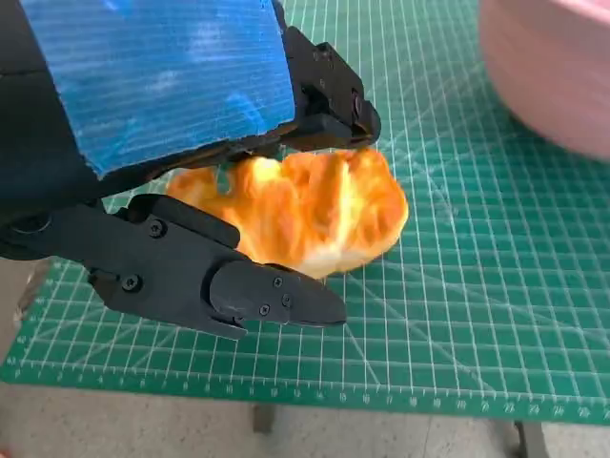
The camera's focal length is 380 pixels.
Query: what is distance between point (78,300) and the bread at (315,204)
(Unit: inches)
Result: roughly 4.9in
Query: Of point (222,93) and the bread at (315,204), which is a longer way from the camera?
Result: the bread at (315,204)
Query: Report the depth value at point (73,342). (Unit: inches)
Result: roughly 6.7in
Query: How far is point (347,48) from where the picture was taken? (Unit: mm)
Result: roughly 288mm
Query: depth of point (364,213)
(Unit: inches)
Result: roughly 6.2in
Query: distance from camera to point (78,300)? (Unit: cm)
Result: roughly 18.1cm
